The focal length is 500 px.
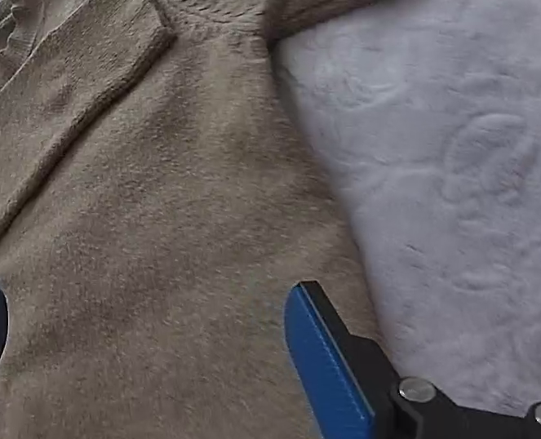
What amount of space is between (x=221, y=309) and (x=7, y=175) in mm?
197

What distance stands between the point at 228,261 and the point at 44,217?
0.13 m

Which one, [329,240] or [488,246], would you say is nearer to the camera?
[488,246]

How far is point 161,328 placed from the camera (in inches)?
7.50

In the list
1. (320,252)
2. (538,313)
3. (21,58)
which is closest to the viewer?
(538,313)

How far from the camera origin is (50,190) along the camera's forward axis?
10.10 inches

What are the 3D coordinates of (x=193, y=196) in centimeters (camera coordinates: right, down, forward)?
(-3.1, -0.9, 19.9)

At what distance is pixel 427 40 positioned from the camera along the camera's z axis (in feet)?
0.52

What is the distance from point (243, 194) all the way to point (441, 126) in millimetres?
76

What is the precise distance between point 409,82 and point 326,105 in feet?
0.11

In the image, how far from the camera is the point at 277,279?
16.8 cm

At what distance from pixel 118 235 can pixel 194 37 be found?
10.0cm

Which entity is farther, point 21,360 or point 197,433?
point 21,360

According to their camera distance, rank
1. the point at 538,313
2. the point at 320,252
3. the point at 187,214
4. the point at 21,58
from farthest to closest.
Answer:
1. the point at 21,58
2. the point at 187,214
3. the point at 320,252
4. the point at 538,313

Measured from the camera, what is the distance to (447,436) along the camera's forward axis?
0.07 meters

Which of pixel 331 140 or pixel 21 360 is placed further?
pixel 21 360

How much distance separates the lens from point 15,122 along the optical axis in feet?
0.99

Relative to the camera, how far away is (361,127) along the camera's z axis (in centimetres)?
17.1

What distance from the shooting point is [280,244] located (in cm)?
17.2

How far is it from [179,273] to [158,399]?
0.05m

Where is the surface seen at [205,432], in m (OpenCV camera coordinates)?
(-0.019, 0.074, 0.163)

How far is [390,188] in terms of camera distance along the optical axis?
15.8 cm

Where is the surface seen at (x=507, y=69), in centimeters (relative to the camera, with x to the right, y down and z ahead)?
(7.6, -4.2, 13.8)
